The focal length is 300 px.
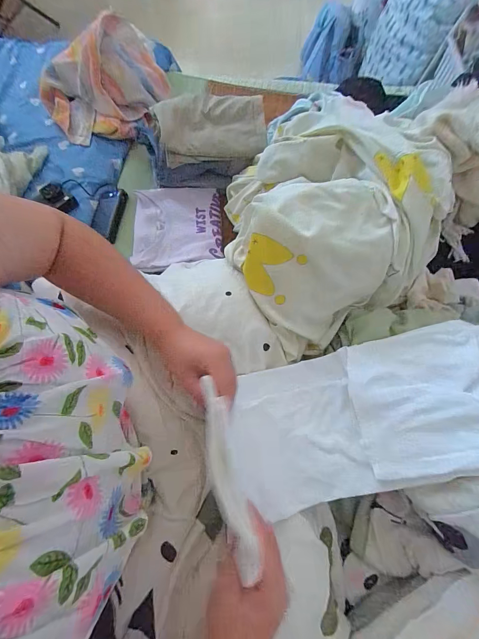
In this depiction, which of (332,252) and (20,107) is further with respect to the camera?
(20,107)

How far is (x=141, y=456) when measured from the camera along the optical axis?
284 mm

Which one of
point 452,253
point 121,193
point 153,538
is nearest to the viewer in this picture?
point 153,538

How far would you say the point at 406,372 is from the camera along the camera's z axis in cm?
45.0

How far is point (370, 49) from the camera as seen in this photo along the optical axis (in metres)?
1.371

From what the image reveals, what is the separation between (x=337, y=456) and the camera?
0.450 meters

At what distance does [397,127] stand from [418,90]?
263mm

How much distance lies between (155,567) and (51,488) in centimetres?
20.7

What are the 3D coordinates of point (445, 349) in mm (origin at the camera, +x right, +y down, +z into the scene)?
(289, 36, 459)

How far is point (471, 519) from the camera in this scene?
15.43 inches

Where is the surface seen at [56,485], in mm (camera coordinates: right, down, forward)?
(-128, 111, 206)

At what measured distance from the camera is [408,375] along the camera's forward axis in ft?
1.470

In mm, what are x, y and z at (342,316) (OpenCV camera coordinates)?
(170, -12, 528)

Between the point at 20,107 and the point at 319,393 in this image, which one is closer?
the point at 319,393

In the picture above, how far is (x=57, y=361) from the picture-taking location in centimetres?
22.5

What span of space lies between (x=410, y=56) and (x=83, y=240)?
1.537m

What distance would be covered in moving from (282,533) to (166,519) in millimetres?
146

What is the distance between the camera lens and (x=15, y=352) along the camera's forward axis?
0.200 metres

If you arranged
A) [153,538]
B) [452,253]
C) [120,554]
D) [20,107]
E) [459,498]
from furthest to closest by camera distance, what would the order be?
[20,107] > [452,253] > [459,498] > [153,538] > [120,554]

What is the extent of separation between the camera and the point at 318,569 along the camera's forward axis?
0.390 m

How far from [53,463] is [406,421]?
1.358 feet

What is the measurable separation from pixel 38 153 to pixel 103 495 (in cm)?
89.6
